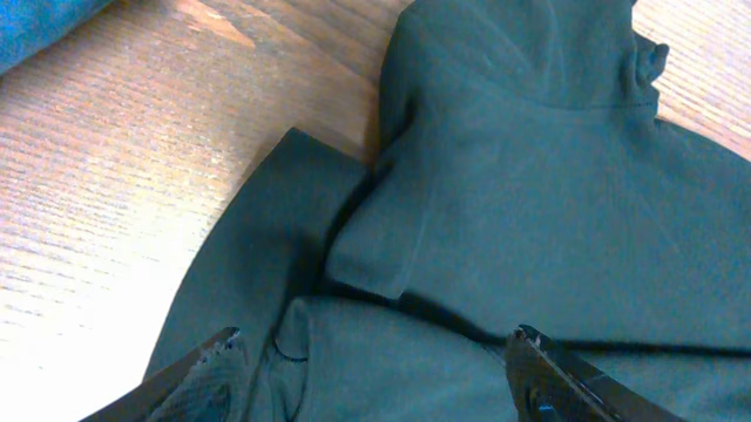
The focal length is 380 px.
Which way, left or right, should the dark blue garment at column 38, row 21 be dragged across the image to reach the plain black garment at column 546, row 212? Return JSON.
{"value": "right"}
As seen in the frame, should the plain black garment at column 546, row 212 be carried up or down to reach the dark blue garment at column 38, row 21? Return JSON.
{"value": "up"}
For the dark blue garment at column 38, row 21 to reach the plain black garment at column 546, row 212, which depth direction relative to the camera is needed: farther or closer? Return JSON.
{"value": "farther"}
